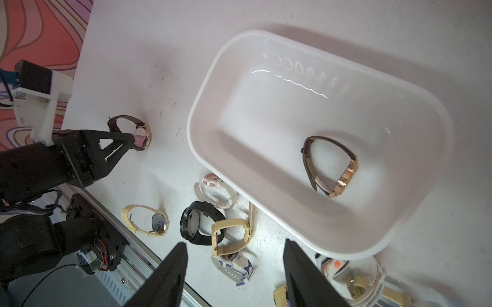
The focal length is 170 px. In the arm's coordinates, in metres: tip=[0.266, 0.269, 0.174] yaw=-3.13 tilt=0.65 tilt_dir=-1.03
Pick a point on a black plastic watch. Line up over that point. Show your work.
Black plastic watch: at (190, 218)
Going straight down, the gripper lands at: (273, 211)
Error right in the picture ≈ -0.133 m
Error up in the picture ≈ -0.026 m
Picture right, in the arm's axes = (cos(yaw), sin(yaw)) = (cos(-3.13), sin(-3.13)) = (-1.000, -0.012)
Picture up, in the arm's axes = (-sin(yaw), cos(yaw)) = (0.012, -1.000)
Move = error right × picture right + error up × picture up = -0.133 × (-1.000, -0.012) + (-0.026) × (0.012, -1.000) = (0.133, 0.028) m
Target = tip + move = (0.266, 0.269) + (0.133, 0.028) = (0.399, 0.297) m
Distance to move = √(0.133² + 0.028²) = 0.136 m
Lined up before moving (within 0.02 m)? 0.136 ≥ 0.02, so no
